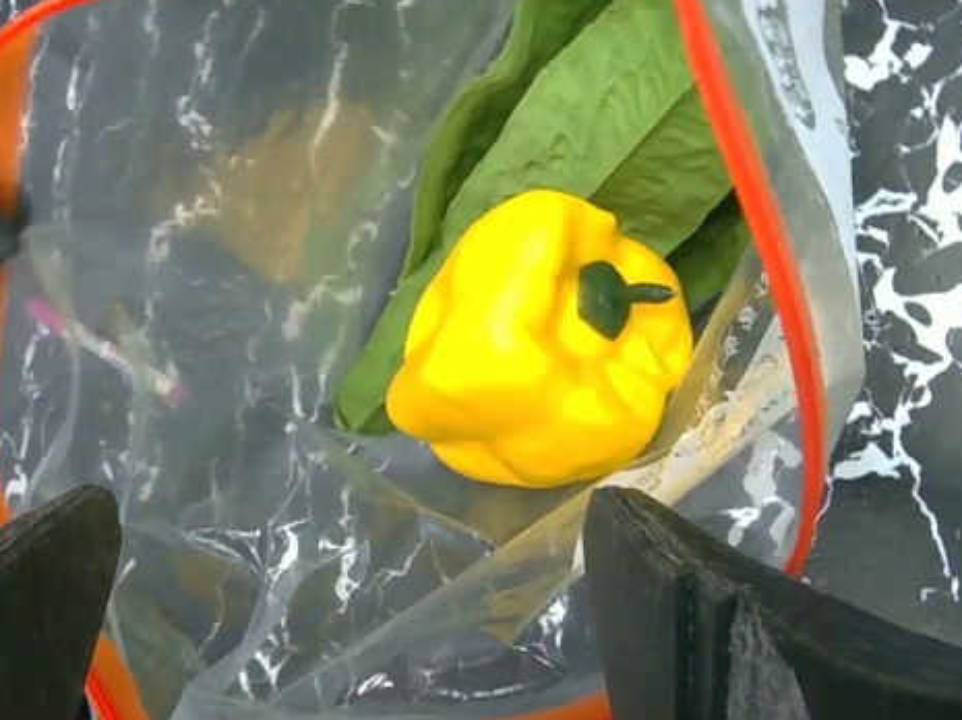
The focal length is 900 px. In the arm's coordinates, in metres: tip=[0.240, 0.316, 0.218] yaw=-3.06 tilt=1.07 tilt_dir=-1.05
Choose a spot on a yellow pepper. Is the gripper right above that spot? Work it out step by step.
Yellow pepper: at (547, 344)
Spot straight below the gripper: (719, 470)
Offset right in the picture ≈ -0.012 m
Offset up in the picture ≈ 0.035 m
Picture right, in the arm's axes = (cos(yaw), sin(yaw)) = (cos(-3.06), sin(-3.06)) = (-0.997, -0.082)
Picture up, in the arm's axes = (-sin(yaw), cos(yaw)) = (0.082, -0.997)
Move = offset right × picture right + offset up × picture up = -0.012 × (-0.997, -0.082) + 0.035 × (0.082, -0.997) = (0.015, -0.034) m
Goal = tip + move = (0.240, 0.316) + (0.015, -0.034) = (0.255, 0.282) m
Distance to move = √(0.015² + (-0.034)²) = 0.037 m
Lined up (within 0.02 m)? 0.037 ≥ 0.02, so no
